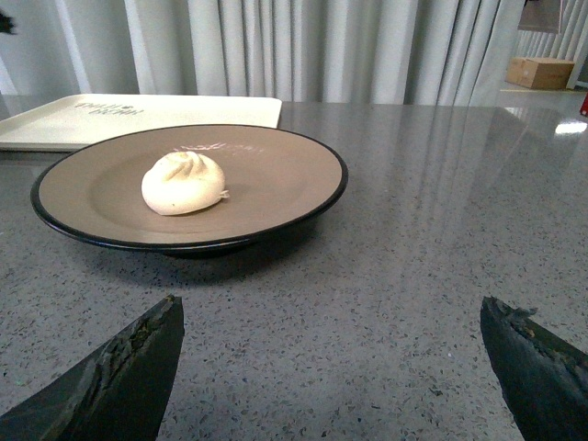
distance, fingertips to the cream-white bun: 18cm
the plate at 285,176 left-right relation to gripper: left
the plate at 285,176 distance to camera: 32cm
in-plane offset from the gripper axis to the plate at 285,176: 2cm left, then 5cm down
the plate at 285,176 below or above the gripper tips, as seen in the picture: above
